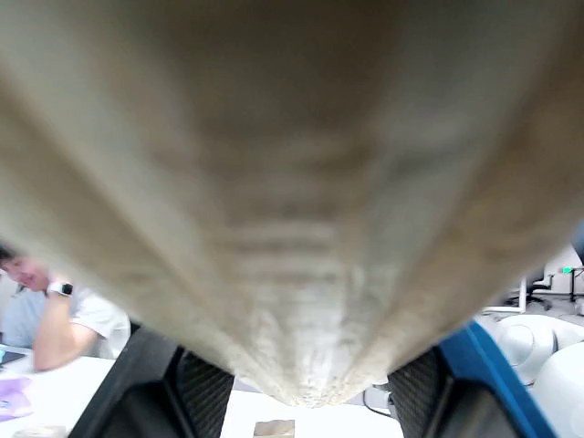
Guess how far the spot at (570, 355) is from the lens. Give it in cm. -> Roughly 20.9 cm.
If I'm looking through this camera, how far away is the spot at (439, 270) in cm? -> Roughly 4.6 cm.
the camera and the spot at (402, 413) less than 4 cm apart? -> No.
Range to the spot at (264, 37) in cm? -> Roughly 3.0 cm.
